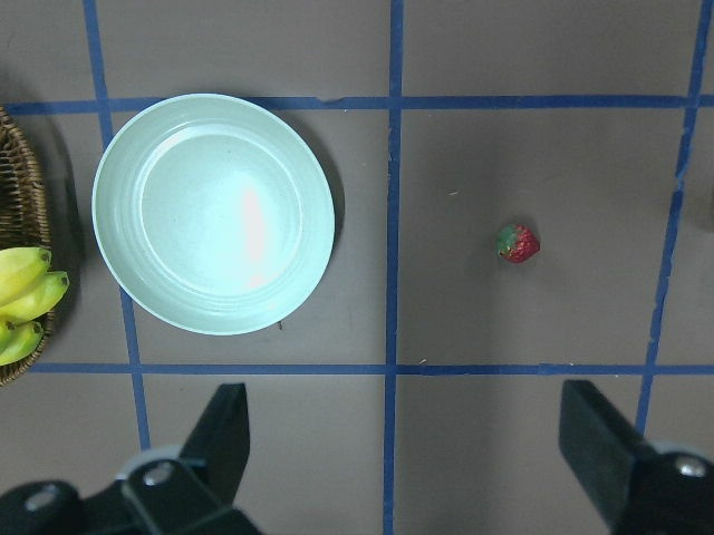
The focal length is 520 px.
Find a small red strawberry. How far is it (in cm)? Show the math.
Pixel: (519, 244)
Endpoints: (505, 227), (527, 259)
Span in pixels = sqrt((527 - 505)^2 + (259 - 227)^2) = 39 px
Physical span ≈ 3.3 cm
Distance from the camera = focal length * physical span / span in pixels = 520 * 3.3 / 39 = 44.0 cm
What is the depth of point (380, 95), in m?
0.42
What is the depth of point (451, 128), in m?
0.43
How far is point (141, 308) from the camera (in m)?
0.47
